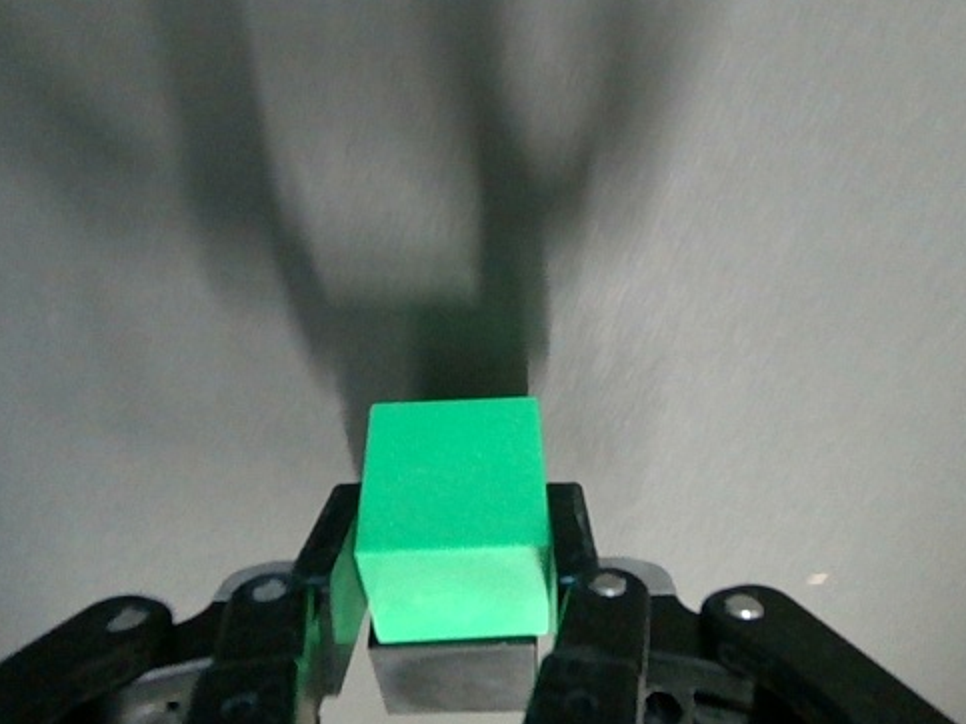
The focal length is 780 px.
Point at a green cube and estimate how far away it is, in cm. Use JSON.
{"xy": [455, 521], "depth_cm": 13.7}
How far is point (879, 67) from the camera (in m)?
0.131
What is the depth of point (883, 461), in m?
0.190
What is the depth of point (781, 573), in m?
0.218
